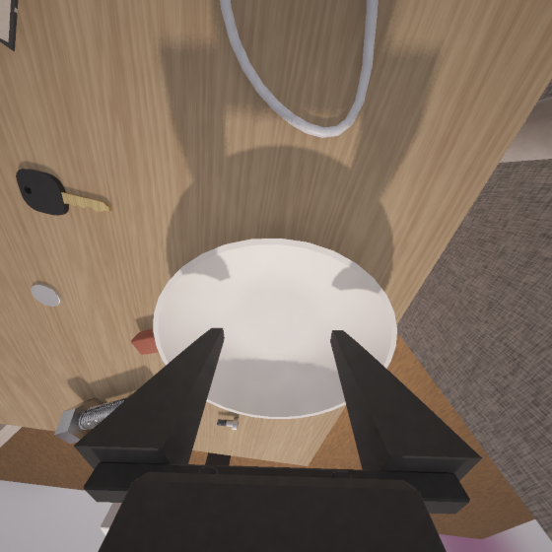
**Find the distance between the plug at pixel [145, 342] and the bolt at pixel [229, 423].**
131 mm

**How far away from the viewer does the plug at pixel [145, 342] sit?**
151 mm

**If I'm looking through this camera, how far away is the coin at pixel [46, 295]?**
145 mm

**How far would I have to move to get from the spot at pixel [304, 277] to the key at pixel [51, 194] in a straight line?**
156 mm

